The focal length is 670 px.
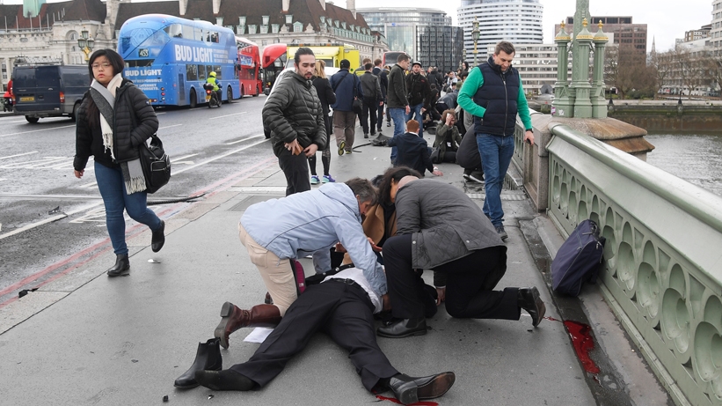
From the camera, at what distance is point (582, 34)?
56.3 feet

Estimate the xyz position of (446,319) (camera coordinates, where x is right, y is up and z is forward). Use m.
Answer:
(0.58, -0.79, 4.55)

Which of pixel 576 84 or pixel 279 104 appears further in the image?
pixel 576 84

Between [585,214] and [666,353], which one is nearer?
[666,353]

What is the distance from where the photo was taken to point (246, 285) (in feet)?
17.3

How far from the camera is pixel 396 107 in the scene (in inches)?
523

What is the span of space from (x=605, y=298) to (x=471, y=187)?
17.5 feet

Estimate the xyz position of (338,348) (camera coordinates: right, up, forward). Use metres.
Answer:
(-0.14, -0.88, 4.06)

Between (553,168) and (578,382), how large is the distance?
13.1ft

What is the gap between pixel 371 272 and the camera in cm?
408

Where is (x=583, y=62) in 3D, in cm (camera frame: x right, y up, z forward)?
(578, 366, 1725)

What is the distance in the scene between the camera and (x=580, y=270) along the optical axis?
4.69m

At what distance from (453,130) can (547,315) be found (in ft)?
28.1

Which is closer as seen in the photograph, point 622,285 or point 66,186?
point 622,285

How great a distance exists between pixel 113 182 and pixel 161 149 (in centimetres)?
49

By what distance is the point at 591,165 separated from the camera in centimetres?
527

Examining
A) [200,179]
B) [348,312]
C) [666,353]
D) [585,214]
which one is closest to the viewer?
[666,353]

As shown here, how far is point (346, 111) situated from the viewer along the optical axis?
1373 centimetres

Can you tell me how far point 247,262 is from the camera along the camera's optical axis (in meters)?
5.97

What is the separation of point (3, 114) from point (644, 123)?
6054 cm

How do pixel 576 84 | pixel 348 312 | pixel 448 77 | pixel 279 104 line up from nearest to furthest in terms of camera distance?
1. pixel 348 312
2. pixel 279 104
3. pixel 576 84
4. pixel 448 77

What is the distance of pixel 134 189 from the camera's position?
18.4 ft

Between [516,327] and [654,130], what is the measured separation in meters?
70.2
